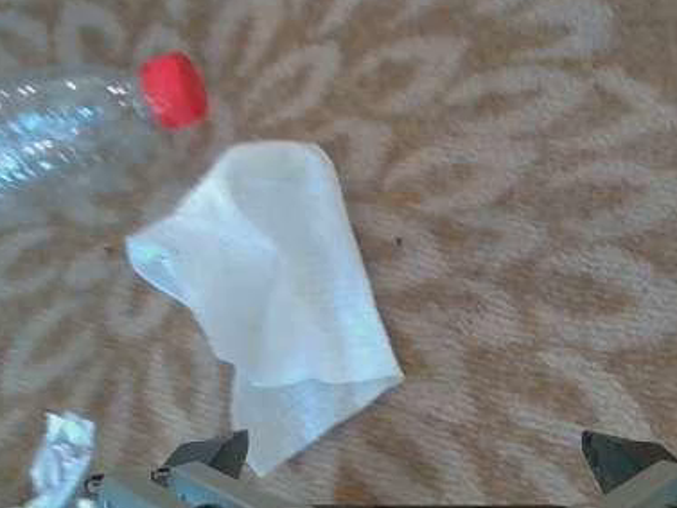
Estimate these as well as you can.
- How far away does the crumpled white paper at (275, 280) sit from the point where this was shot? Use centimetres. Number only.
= 30.1
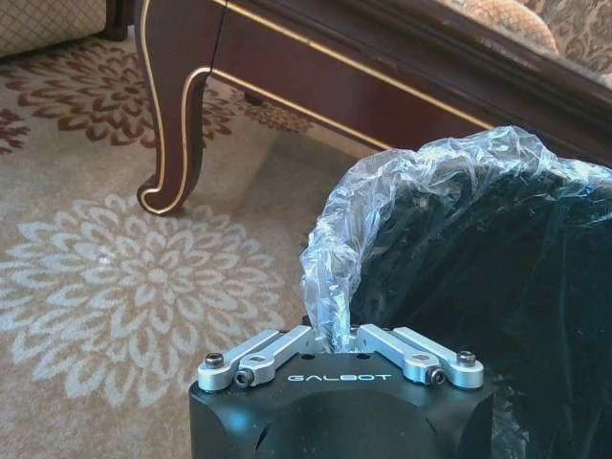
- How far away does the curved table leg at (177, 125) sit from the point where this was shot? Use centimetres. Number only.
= 62.7
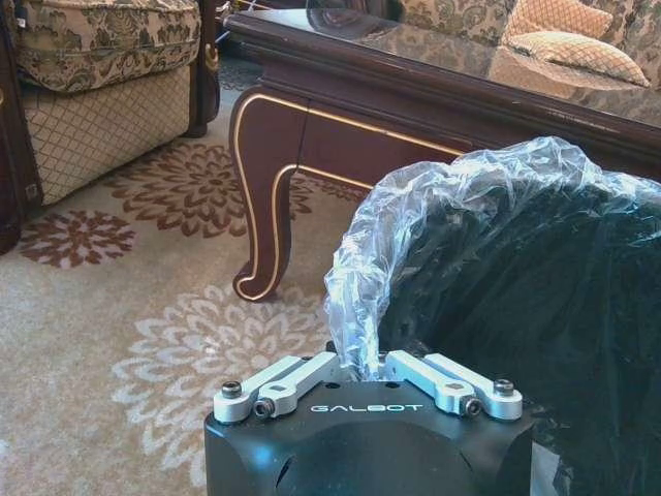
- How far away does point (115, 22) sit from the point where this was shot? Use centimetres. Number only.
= 81.3
